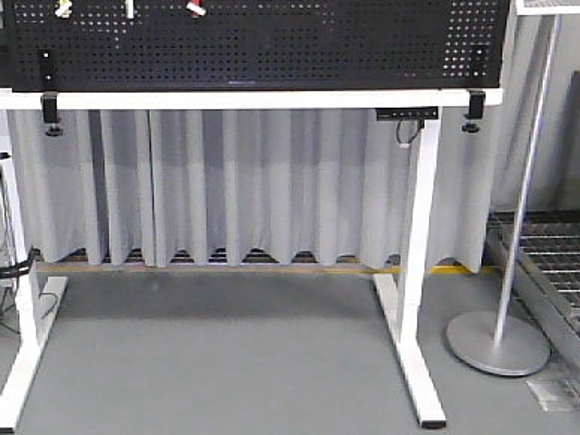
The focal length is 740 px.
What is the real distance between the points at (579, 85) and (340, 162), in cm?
81.5
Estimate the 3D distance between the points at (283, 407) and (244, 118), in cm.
86.7
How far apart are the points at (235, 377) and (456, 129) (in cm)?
102.9
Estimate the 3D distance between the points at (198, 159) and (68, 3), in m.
0.958
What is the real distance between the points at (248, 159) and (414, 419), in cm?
93.4
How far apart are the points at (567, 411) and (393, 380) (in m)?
0.439
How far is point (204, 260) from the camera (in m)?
2.460
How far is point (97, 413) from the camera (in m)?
1.882
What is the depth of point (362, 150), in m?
2.283
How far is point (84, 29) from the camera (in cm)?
143.4
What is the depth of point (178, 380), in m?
2.012
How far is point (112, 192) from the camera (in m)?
2.356
